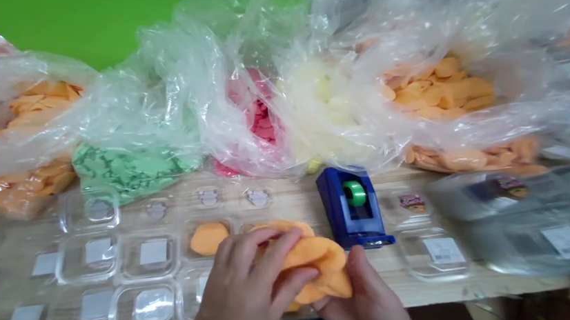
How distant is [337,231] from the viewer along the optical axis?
0.325 metres

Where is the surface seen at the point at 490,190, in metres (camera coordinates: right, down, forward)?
(0.263, 0.055, 0.328)

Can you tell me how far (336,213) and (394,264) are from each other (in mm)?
122

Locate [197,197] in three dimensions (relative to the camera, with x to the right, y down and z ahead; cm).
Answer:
(-15.3, 8.8, 35.2)

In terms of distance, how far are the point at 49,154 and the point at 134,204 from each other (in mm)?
173

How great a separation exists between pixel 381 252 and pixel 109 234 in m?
0.407

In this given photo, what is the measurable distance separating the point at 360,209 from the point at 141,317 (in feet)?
1.168

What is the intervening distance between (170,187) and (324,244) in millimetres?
289

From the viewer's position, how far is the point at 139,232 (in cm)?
29.1

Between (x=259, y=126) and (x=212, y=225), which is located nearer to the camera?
(x=212, y=225)

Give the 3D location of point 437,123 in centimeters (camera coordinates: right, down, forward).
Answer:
(20.4, -6.3, 34.3)

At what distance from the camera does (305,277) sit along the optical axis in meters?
0.176

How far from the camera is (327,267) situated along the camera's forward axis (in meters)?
0.180

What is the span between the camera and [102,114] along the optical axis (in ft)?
1.005

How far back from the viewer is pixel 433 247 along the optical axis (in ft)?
1.019

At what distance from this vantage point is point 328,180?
33.3 centimetres

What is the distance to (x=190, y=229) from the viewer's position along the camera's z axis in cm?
31.5

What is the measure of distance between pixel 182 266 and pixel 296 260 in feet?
0.609

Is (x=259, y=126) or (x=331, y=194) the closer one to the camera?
(x=331, y=194)

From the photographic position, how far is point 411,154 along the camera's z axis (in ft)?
1.344
